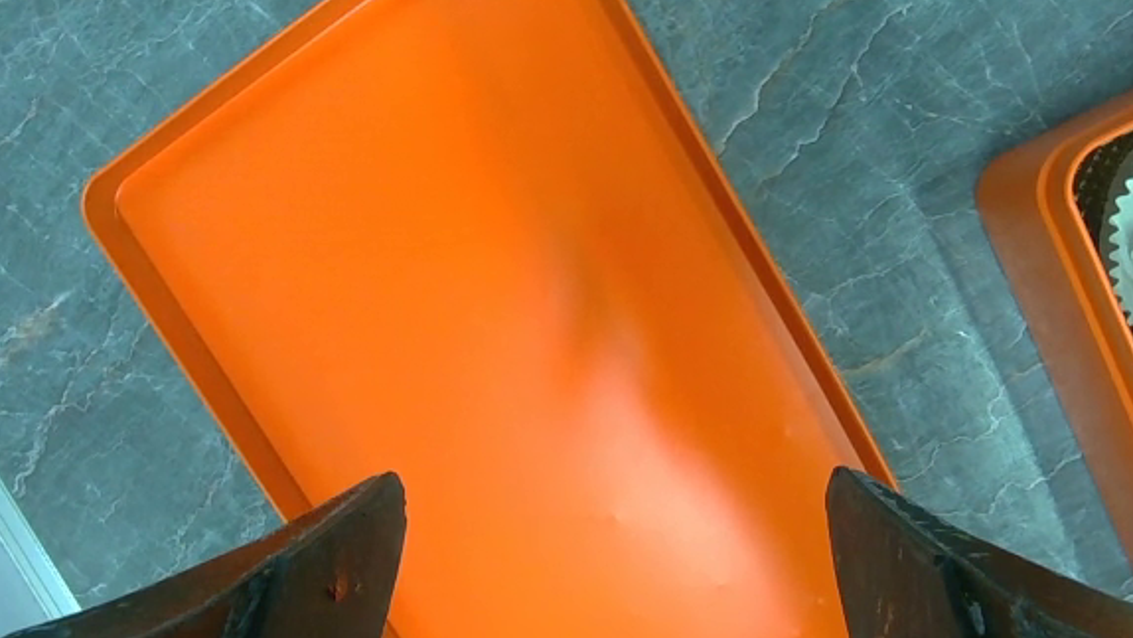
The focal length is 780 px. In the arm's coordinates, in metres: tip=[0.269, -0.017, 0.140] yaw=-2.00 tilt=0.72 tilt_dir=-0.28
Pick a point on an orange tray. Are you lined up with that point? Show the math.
Orange tray: pixel (443, 245)
Going straight down, the gripper lands at: (667, 384)
Gap right in the image ≈ -0.080 m
Gap up in the image ≈ 0.049 m
Image right, in the arm's axes = (cos(yaw), sin(yaw)) = (cos(-2.00), sin(-2.00)) = (-0.416, -0.909)
Image up, in the arm's axes = (-sin(yaw), cos(yaw)) = (0.909, -0.416)
Move = gap right × image right + gap up × image up = -0.080 × (-0.416, -0.909) + 0.049 × (0.909, -0.416) = (0.078, 0.052) m
New position = tip + move = (0.269, -0.017) + (0.078, 0.052) = (0.347, 0.035) m
Length of the move = √(0.078² + 0.052²) = 0.094 m
Lined up (within 0.02 m)? 0.094 ≥ 0.02, so no
